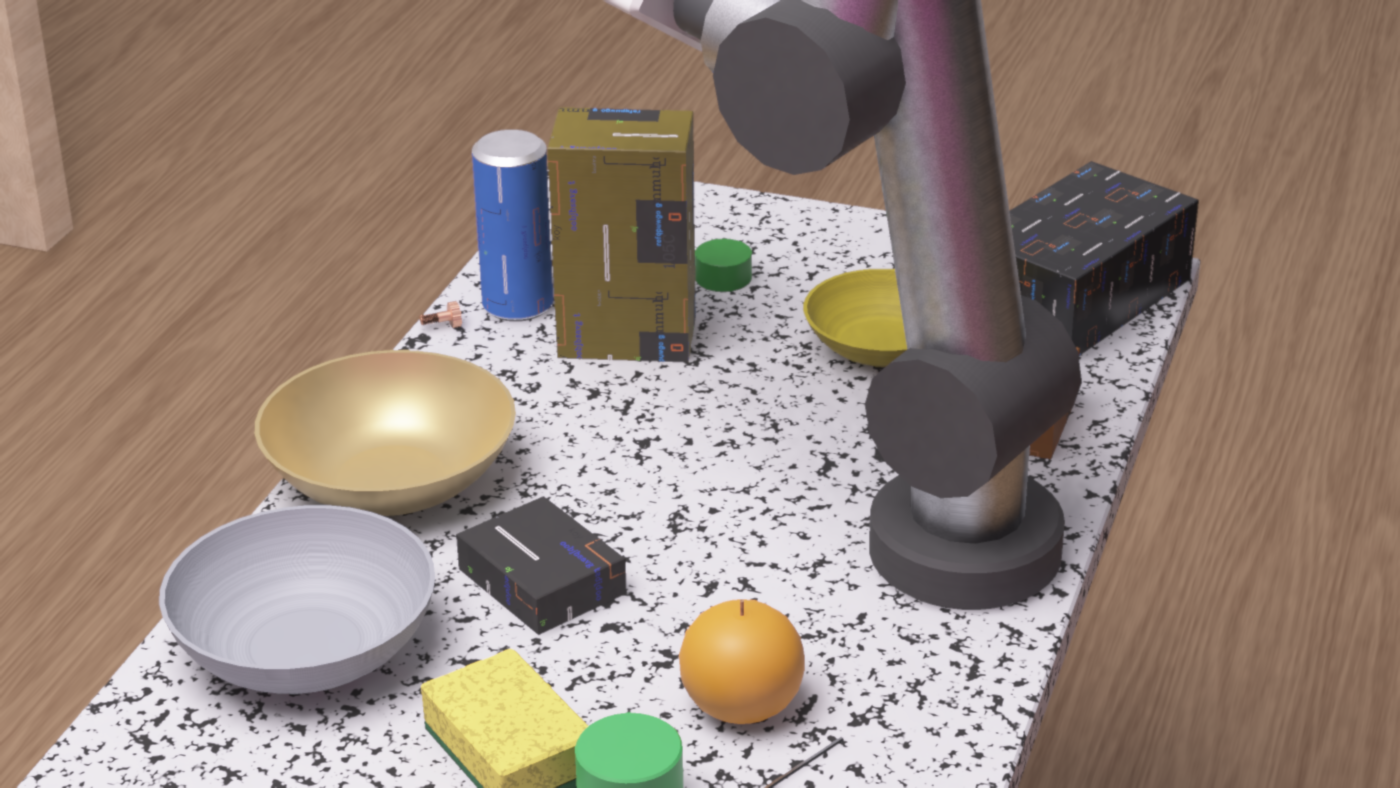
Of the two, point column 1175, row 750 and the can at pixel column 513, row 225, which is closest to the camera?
The can at pixel column 513, row 225
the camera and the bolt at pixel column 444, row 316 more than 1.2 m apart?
Yes
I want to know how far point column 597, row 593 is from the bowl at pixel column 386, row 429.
Approx. 0.24 m
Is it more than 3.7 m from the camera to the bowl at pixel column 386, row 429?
No
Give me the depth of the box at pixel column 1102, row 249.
Approx. 1.80 m
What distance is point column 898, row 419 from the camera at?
Approx. 1.52 m
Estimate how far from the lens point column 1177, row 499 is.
Approx. 2.84 m
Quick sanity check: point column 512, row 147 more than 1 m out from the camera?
Yes
